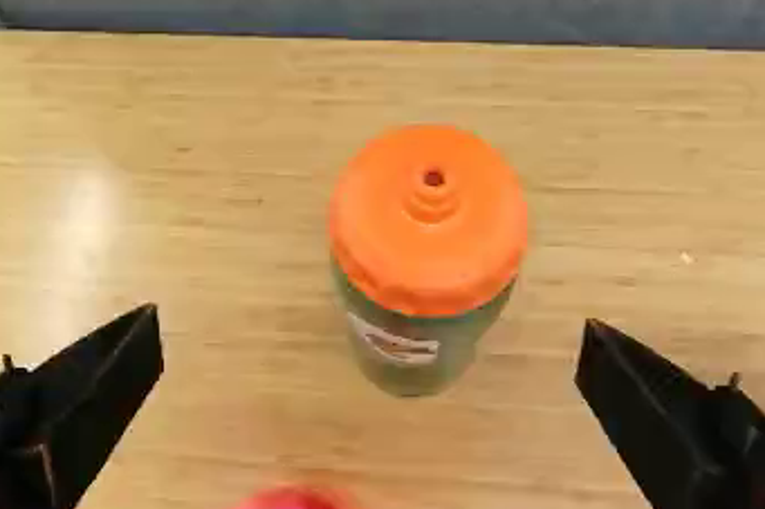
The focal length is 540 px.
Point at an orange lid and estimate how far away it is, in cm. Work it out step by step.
Pixel: (425, 211)
Edge pixels: (330, 220), (526, 220)
Size in the image = 526 - 330 = 196 px
Physical size: about 6.6 cm
Depth = focal length * physical size / size in the image = 540 * 6.6 / 196 = 18.2 cm
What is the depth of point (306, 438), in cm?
33.6
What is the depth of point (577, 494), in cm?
31.6
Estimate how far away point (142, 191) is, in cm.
42.7
